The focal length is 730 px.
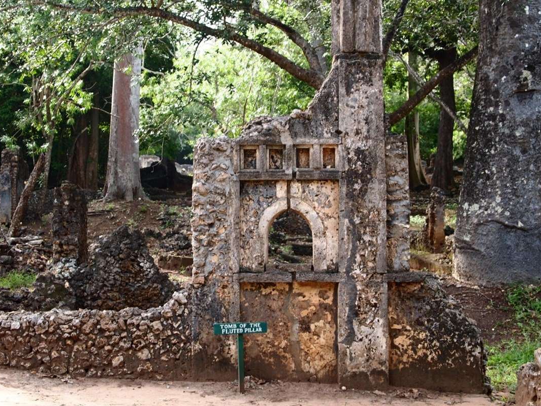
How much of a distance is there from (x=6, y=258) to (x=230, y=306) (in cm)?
818

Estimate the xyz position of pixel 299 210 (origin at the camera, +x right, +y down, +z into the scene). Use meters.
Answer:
(0.27, 0.07, 6.82)

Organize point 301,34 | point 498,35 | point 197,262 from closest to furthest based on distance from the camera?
point 197,262 < point 498,35 < point 301,34

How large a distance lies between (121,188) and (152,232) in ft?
12.6

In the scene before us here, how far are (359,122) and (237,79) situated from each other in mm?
14950

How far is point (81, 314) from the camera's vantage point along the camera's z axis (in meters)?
6.90

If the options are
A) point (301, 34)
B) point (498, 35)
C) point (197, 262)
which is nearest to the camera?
point (197, 262)

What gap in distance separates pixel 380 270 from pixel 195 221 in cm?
177

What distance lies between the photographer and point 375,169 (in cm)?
680

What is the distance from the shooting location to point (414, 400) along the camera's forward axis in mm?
6543

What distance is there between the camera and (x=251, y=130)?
688 centimetres

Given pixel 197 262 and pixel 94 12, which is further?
pixel 94 12

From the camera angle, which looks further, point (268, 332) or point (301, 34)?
point (301, 34)

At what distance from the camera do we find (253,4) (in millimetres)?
13178

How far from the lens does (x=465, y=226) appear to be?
11.3 meters

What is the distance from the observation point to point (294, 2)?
53.6 ft

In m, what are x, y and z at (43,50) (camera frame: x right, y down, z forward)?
(-3.89, -2.62, 12.51)

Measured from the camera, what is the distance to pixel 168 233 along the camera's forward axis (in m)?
16.7

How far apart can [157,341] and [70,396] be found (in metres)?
0.94

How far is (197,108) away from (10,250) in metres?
8.28

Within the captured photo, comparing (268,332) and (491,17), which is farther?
(491,17)

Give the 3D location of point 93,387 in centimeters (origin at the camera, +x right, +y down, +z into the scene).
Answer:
(-158, 165, 650)

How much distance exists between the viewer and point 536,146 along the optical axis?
35.5 feet
